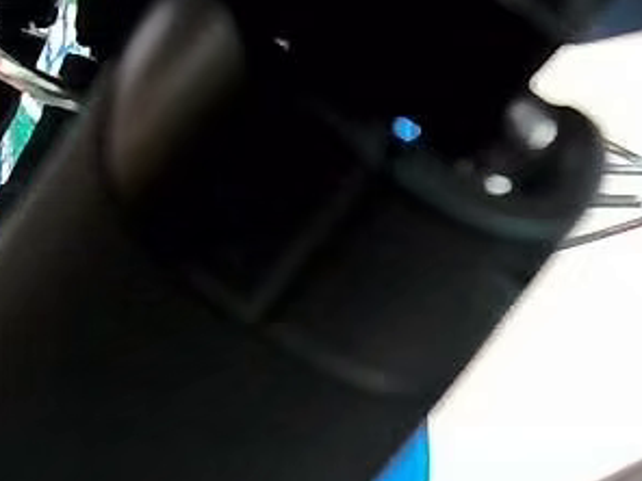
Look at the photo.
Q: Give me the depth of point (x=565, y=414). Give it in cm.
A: 64.8 cm from the camera.
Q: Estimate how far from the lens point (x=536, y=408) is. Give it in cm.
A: 63.8 cm or so.
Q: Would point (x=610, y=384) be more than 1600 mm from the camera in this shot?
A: No.
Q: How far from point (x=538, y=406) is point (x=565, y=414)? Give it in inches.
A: My estimate is 1.1 in.
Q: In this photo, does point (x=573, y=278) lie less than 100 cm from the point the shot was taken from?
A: Yes.
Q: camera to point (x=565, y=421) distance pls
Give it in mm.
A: I'd estimate 647 mm.
